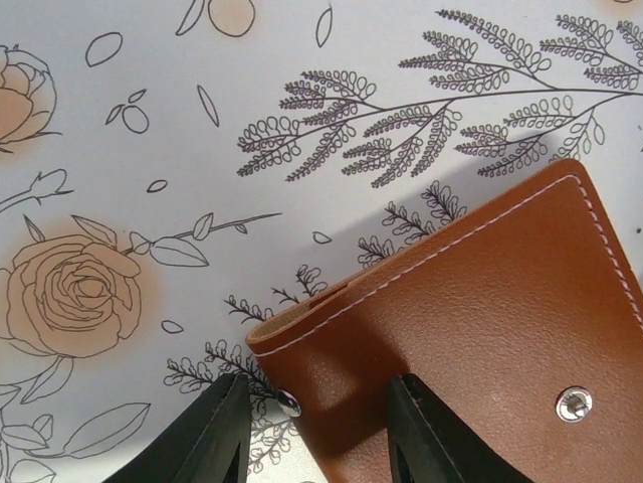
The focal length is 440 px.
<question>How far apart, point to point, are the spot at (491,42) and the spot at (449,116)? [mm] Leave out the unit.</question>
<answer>18</answer>
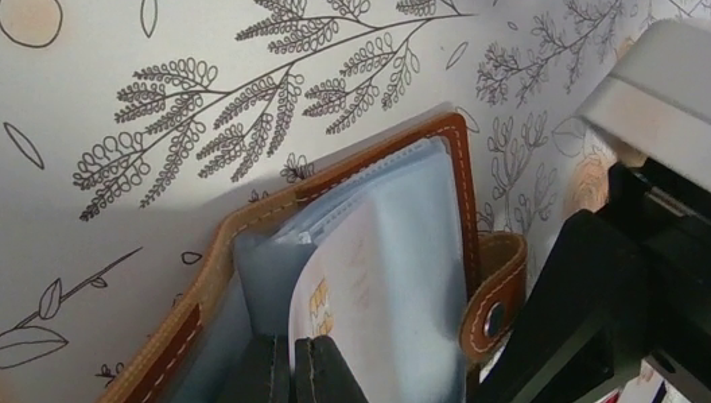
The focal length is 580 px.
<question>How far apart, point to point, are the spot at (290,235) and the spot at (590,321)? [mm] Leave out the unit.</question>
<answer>87</answer>
